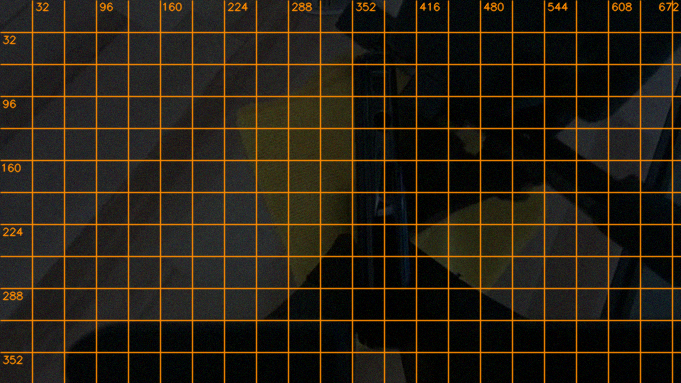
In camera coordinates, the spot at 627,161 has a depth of 0.281 m.
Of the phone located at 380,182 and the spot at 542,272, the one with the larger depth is the spot at 542,272.
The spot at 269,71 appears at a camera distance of 0.247 m.
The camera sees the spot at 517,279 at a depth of 0.242 m.
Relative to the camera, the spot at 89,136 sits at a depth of 0.216 m.
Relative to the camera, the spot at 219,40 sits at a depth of 0.246 m.
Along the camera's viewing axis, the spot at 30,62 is 0.220 m out.
